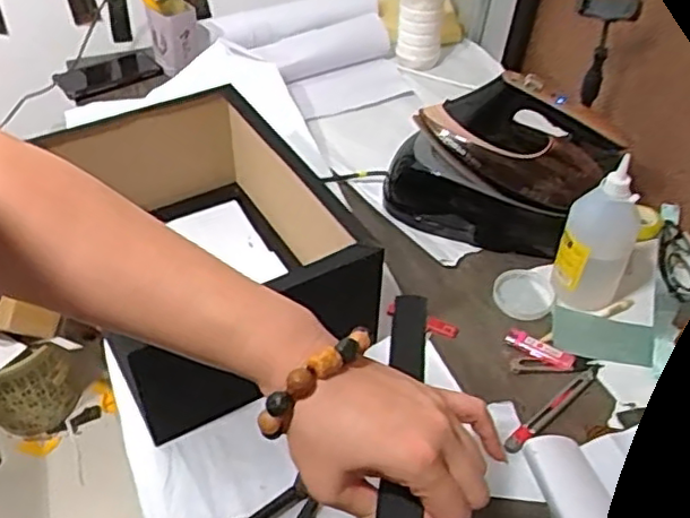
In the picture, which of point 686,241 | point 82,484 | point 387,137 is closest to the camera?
point 686,241

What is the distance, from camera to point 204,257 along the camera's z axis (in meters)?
0.399

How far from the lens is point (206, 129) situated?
0.954 m

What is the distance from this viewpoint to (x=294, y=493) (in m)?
0.662

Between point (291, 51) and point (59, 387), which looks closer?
point (291, 51)

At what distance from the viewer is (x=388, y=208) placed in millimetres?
977

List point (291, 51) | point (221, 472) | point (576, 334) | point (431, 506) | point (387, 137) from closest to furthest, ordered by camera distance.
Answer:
point (431, 506) < point (221, 472) < point (576, 334) < point (387, 137) < point (291, 51)

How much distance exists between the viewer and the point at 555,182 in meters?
0.880

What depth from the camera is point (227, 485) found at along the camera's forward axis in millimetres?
676

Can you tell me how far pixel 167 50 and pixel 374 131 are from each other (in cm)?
39.7

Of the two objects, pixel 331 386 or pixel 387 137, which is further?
pixel 387 137

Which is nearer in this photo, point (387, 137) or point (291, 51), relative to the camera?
point (387, 137)

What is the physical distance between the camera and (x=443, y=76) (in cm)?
121.5

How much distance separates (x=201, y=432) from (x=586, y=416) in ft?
1.308

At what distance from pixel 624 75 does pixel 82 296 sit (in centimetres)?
78.8

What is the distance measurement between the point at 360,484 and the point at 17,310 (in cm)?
116.1

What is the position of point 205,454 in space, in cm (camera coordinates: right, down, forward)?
(-14.0, 19.5, 70.6)

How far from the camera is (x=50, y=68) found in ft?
4.197

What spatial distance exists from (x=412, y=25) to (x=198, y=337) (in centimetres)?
96.2

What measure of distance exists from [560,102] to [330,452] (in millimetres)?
600

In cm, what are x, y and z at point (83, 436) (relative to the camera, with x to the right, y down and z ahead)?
(-58.0, 39.2, 156.2)

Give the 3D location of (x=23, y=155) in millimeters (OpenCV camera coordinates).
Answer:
(-171, -55, 374)

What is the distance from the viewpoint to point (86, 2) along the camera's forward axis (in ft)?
4.141
